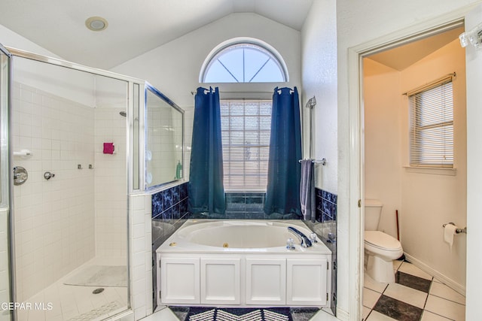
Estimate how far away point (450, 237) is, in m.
1.770
